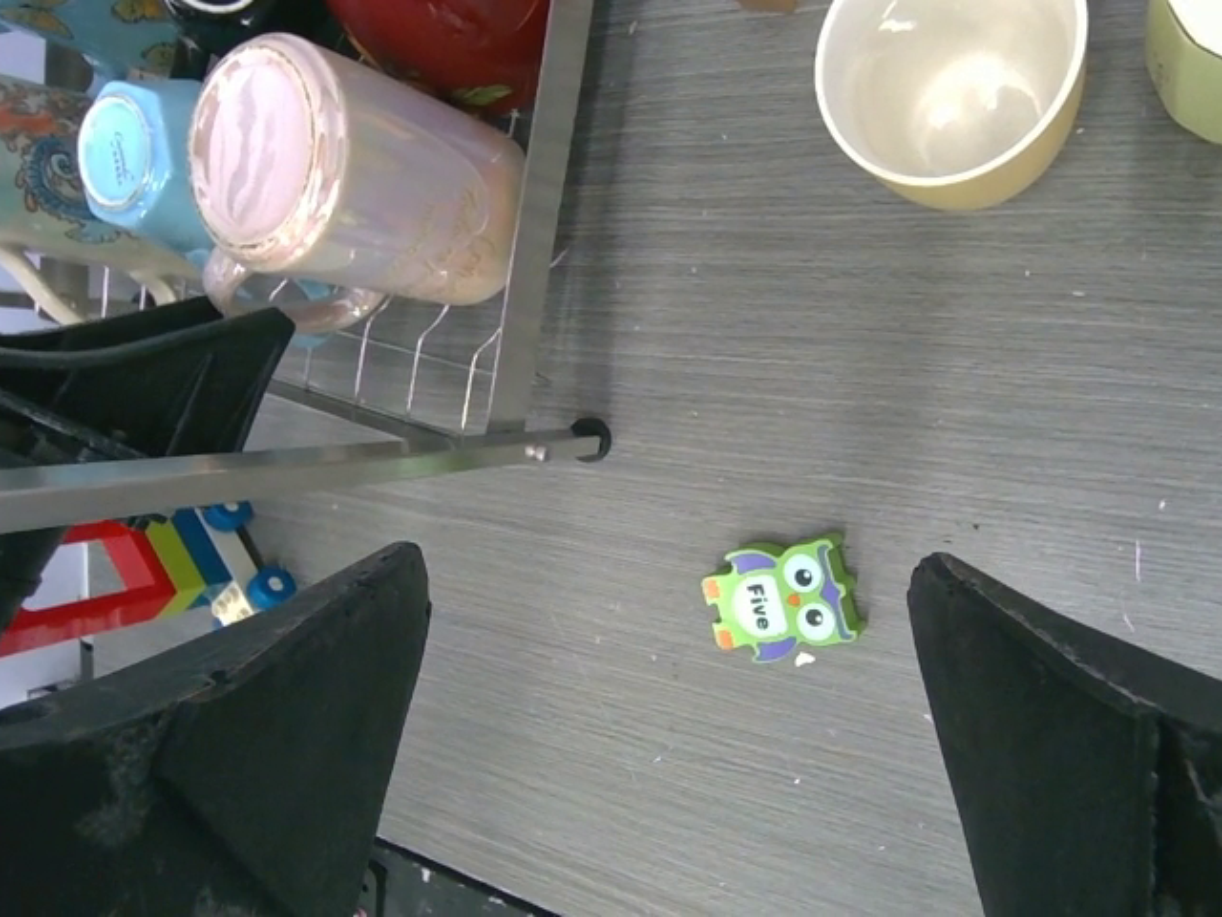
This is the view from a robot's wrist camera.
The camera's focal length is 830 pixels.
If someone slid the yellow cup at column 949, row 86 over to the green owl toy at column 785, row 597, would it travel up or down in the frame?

down

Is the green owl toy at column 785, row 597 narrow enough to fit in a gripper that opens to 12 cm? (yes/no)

yes

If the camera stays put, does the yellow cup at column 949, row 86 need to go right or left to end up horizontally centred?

left

